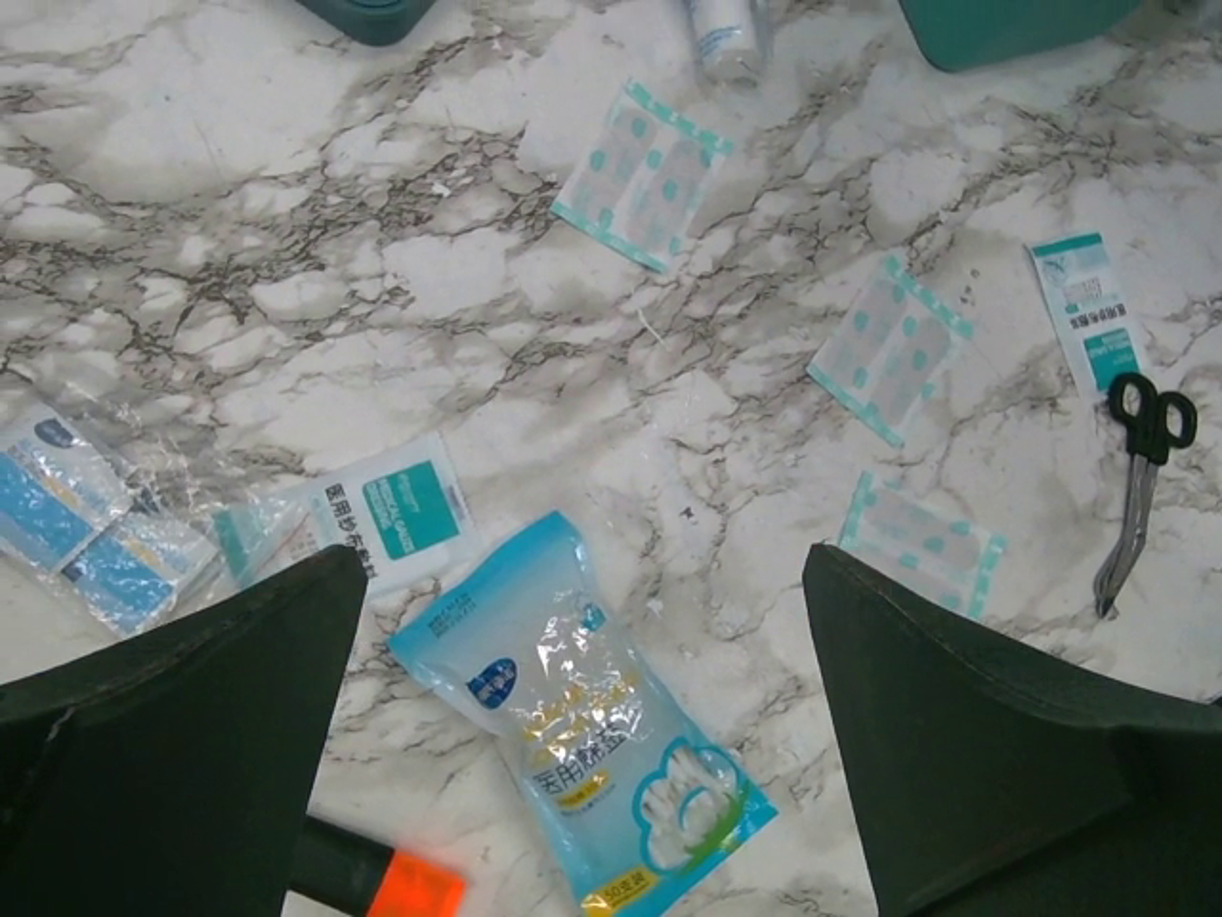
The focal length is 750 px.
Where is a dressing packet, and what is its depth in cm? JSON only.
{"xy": [642, 803], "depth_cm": 31.1}
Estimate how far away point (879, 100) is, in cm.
43.0
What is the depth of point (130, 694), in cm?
7.9
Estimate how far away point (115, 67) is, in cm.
33.3
